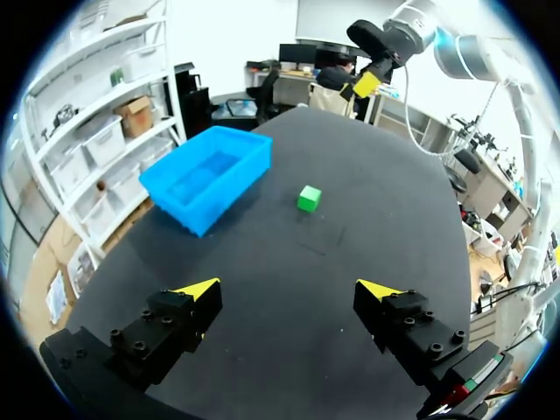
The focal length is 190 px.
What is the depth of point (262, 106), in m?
1.161
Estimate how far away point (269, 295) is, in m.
0.222
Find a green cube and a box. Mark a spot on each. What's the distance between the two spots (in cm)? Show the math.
Green cube: at (308, 198), depth ~ 30.4 cm
Box: at (232, 193), depth ~ 30.8 cm
Gap across the image ~ 13.0 cm
Depth gap = 30.8 - 30.4 = 0.4 cm
Straight-line distance = sqrt(gap across the image**2 + depth gap**2) = sqrt(13.0**2 + 0.4**2) = 13.0 cm
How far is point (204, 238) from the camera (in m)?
0.270
